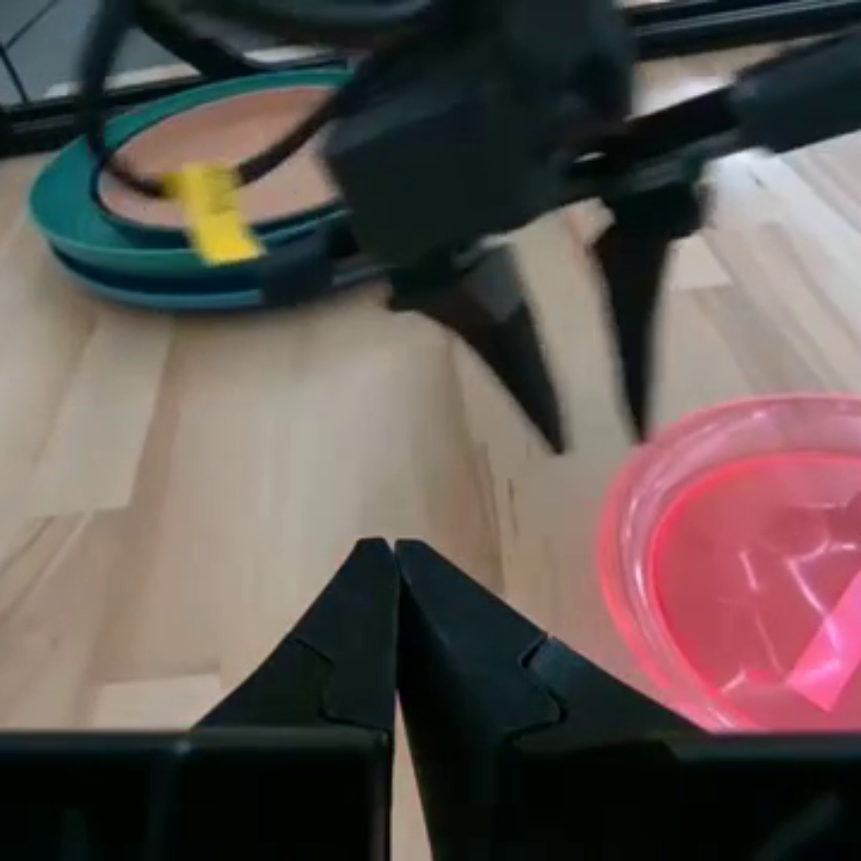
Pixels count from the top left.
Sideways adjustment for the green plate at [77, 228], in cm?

left 14.8 cm

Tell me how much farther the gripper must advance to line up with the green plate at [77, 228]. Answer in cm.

33.7 cm

